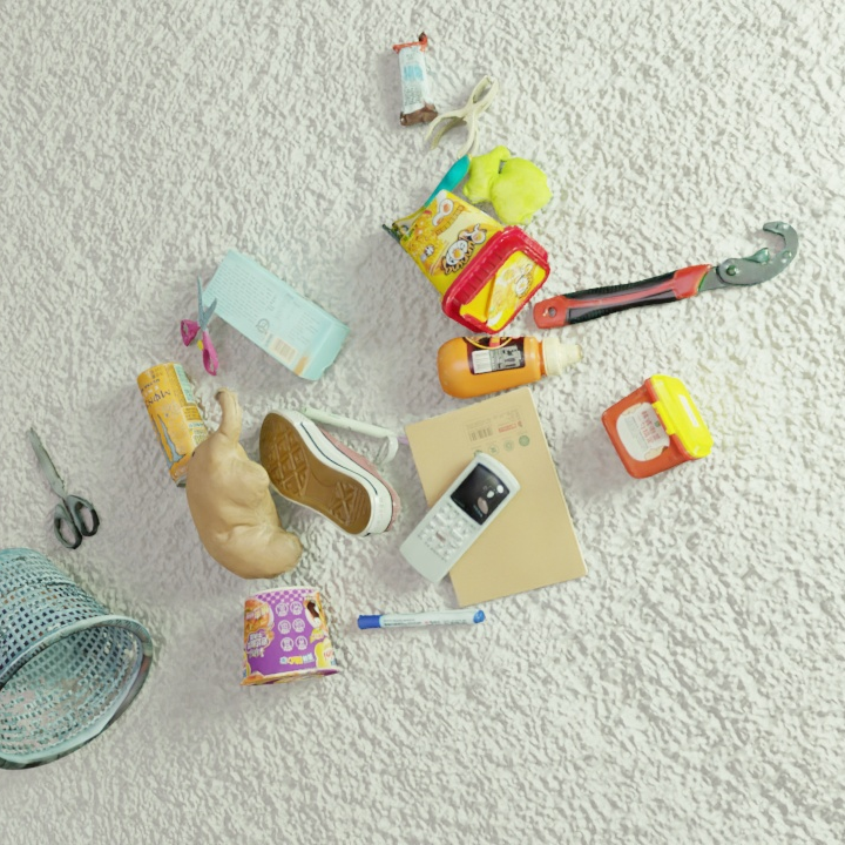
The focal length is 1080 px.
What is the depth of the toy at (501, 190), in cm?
116.5
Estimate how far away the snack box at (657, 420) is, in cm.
107.0
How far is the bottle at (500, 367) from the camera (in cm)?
114.3
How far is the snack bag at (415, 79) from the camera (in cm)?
122.1
